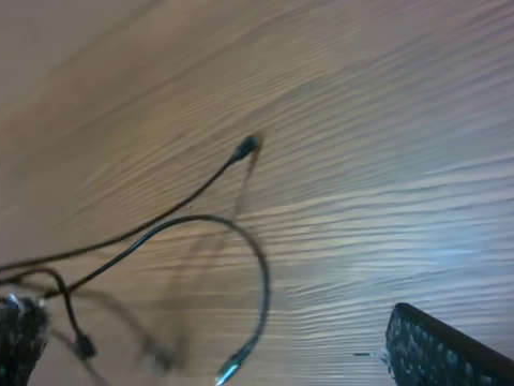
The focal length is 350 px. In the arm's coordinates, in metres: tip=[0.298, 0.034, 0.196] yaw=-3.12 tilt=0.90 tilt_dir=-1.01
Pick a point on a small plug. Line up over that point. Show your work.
Small plug: pixel (248, 145)
Where the gripper would land: (372, 310)
Offset right in the picture ≈ -0.104 m
Offset up in the picture ≈ 0.162 m
Picture right, in the arm's axes = (cos(yaw), sin(yaw)) = (cos(-3.12), sin(-3.12)) = (-1.000, -0.022)
Picture up, in the arm's axes = (-sin(yaw), cos(yaw)) = (0.022, -1.000)
Move = offset right · picture right + offset up · picture up = -0.104 · (-1.000, -0.022) + 0.162 · (0.022, -1.000) = (0.108, -0.160) m
New position = tip + move = (0.298, 0.034) + (0.108, -0.160) = (0.406, -0.126) m
Length of the move = √(0.108² + (-0.160)²) = 0.193 m
Lined up before moving (within 0.02 m)? 0.193 ≥ 0.02, so no
